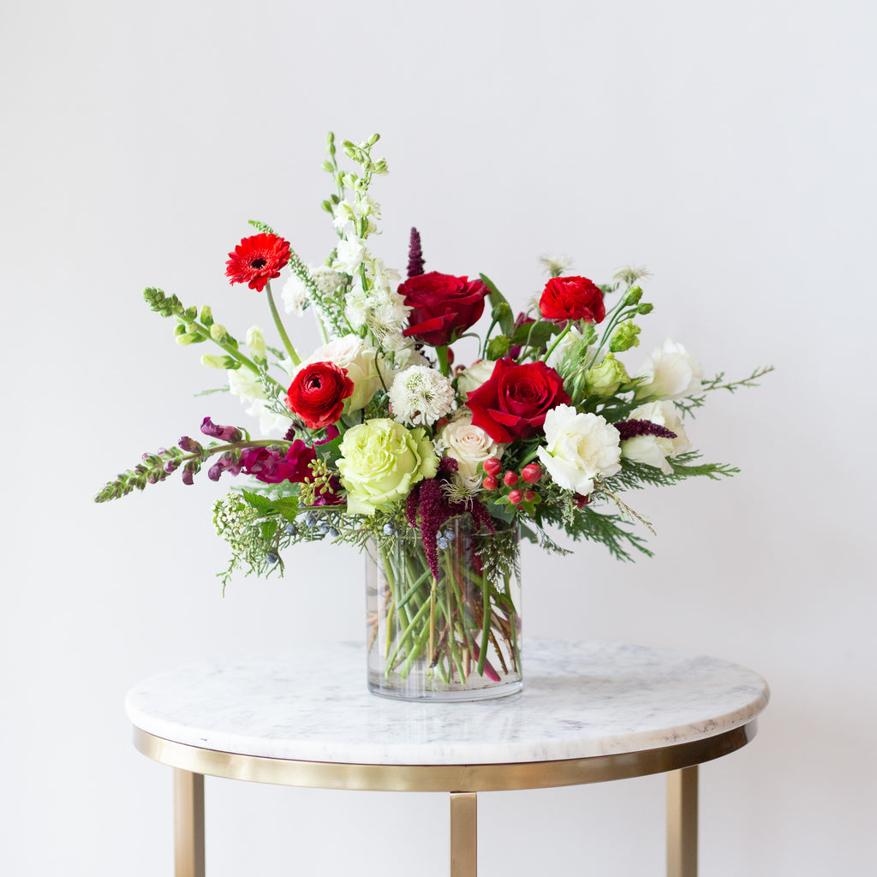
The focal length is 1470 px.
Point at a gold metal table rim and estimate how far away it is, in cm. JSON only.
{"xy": [441, 772], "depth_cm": 110.6}
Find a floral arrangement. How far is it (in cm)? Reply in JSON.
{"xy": [432, 413], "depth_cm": 119.5}
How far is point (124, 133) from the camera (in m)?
1.673
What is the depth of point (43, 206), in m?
1.661
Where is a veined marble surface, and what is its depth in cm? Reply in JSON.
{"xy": [450, 734], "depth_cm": 113.9}
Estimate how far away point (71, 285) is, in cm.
166.1
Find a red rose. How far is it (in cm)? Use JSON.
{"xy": [516, 399], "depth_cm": 118.1}
